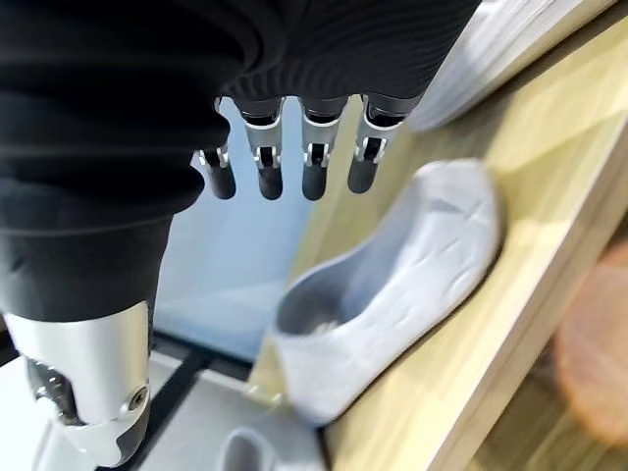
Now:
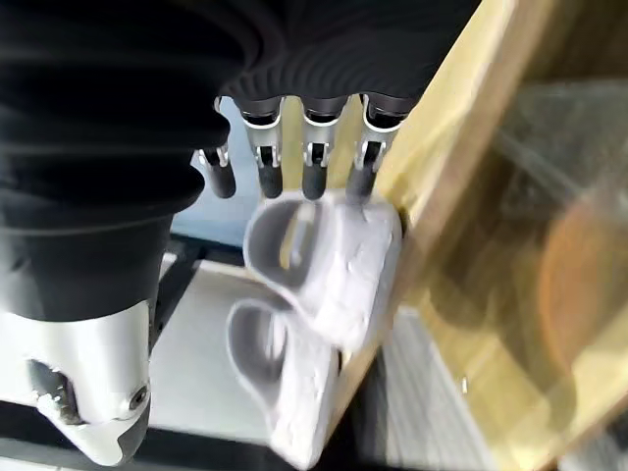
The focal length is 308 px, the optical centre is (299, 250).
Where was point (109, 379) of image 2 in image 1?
on the gripper
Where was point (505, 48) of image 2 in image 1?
[549, 276]
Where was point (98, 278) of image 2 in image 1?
on the gripper
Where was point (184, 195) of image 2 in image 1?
on the gripper
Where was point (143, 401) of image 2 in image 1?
on the gripper
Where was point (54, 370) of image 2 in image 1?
on the gripper
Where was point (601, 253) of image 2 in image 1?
out of view
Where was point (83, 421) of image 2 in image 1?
on the gripper
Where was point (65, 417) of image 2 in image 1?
on the gripper
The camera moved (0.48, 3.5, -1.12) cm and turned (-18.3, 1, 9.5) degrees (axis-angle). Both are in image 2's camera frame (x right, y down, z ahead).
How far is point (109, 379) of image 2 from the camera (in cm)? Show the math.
Same point in image 1: it moves with the camera, so can't triangulate
Depth by eye ≈ 7.6 cm
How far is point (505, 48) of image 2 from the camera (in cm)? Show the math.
Same point in image 1: (549, 276)
Lens distortion: small
Corrected for the turn = (549, 276) rotated by (18.3, -1, -9.5) degrees = (544, 134)
Shift in y = 134 - 48 = 86 px
Pixels from centre = 134 - 250 = -116 px
Depth = (focal length * move down - pixels from centre * move ahead) / shift = (308 * 3.5 - (-116) * (-1.12)) / 86 = (1078 - 129.92) / 86 = 948.08 / 86 = 11.0 cm
